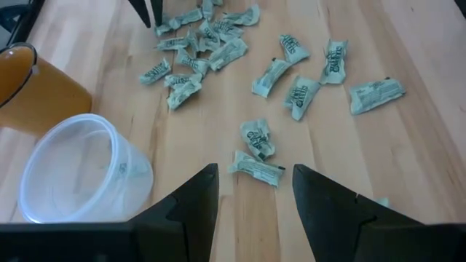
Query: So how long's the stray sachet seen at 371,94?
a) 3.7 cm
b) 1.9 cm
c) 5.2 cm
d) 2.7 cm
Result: c
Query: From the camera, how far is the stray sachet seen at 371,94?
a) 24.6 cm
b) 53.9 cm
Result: a
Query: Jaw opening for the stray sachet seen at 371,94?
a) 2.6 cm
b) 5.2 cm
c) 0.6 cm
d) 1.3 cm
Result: a
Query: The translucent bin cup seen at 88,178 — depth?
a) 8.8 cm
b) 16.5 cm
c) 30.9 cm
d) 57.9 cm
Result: c
